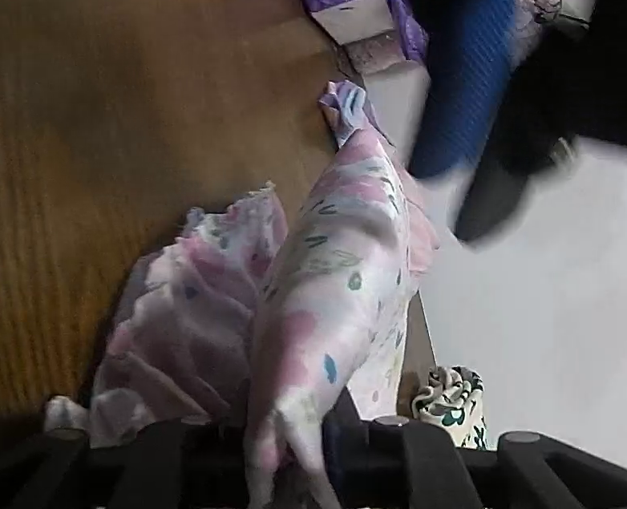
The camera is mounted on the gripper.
please estimate depth for pixel (x=137, y=361)
Use mm. A rough figure will do.
Approximately 139 millimeters.
Is pixel (x=492, y=7) or pixel (x=578, y=268) the nearer one?
Should be pixel (x=492, y=7).
depth from camera for pixel (x=592, y=300)
Use mm. A rough figure will do.
Roughly 671 millimeters from the viewpoint.
Is pixel (x=349, y=122) or pixel (x=519, y=71) the nearer one?
Going with pixel (x=519, y=71).
depth of pixel (x=10, y=362)
Use mm. A rough figure will do.
Roughly 122 millimeters from the viewpoint.
